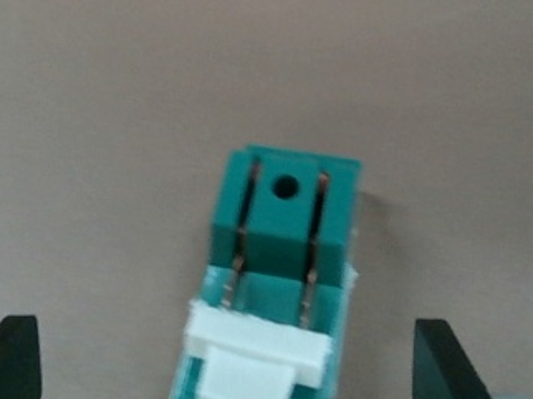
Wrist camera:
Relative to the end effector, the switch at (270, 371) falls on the right.
